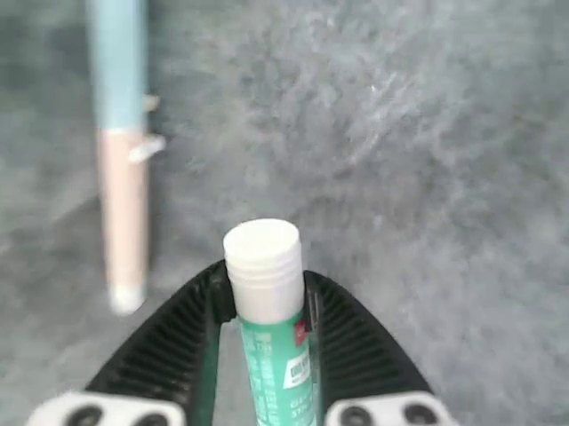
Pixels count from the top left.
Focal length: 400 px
### Not the pixel distance, the real one: how far is the spot at pixel (443, 110) from the pen at (120, 177) (cm)? Roughly is fine. Spell it out.
ten centimetres

### Okay, the pen at (120, 177) versus the spot at pixel (154, 376): which one's closer to the camera?
the spot at pixel (154, 376)

### The spot at pixel (420, 231): less than 7 centimetres from camera?
no

### Please tell me the depth of the spot at pixel (260, 173) as seen from the camera. Use cm. Roughly is fine. Spell it out.
thirteen centimetres

### Tell me if the spot at pixel (443, 110) is nearer to the camera than 20 centimetres.
yes

